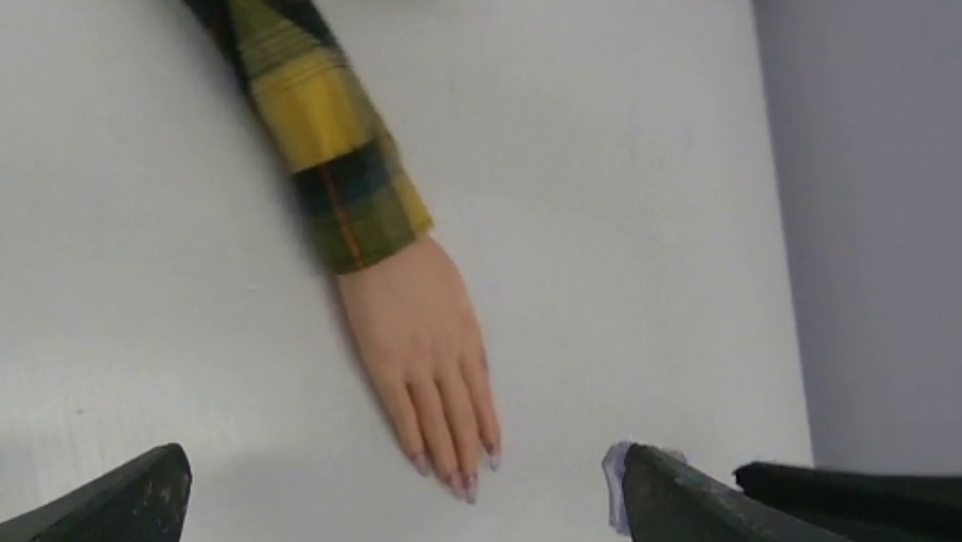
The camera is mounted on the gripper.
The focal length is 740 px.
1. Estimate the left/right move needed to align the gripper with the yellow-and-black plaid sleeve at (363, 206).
Left: 2.3 cm.
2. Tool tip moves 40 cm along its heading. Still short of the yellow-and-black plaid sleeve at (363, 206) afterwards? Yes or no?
No.
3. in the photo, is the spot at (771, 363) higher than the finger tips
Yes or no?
Yes.
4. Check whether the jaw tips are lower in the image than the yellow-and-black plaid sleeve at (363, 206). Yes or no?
Yes.
